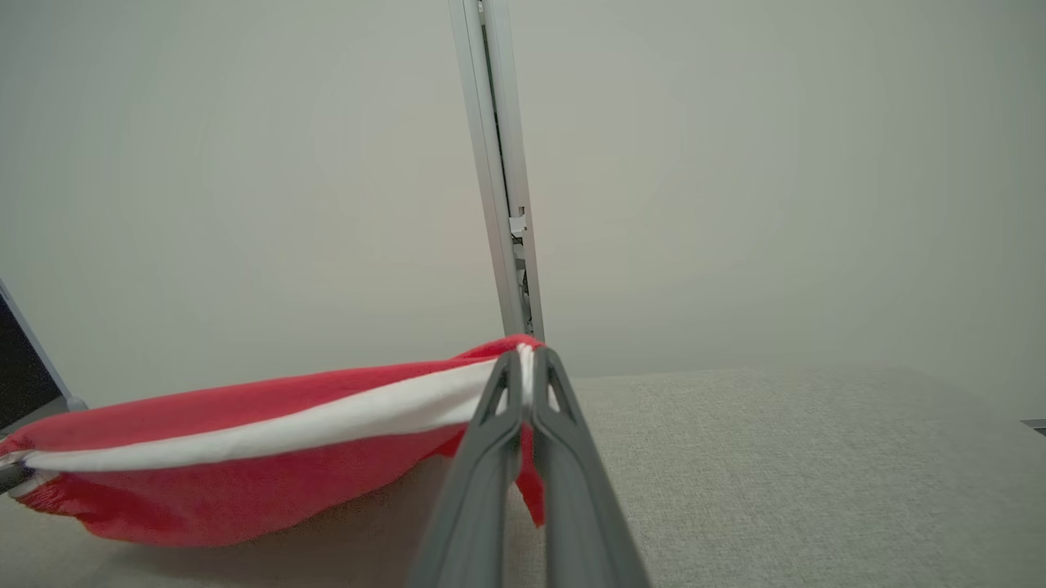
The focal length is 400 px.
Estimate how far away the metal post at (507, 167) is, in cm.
58.0
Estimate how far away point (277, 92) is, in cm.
57.0
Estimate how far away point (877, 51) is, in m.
0.479
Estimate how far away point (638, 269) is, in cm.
62.7
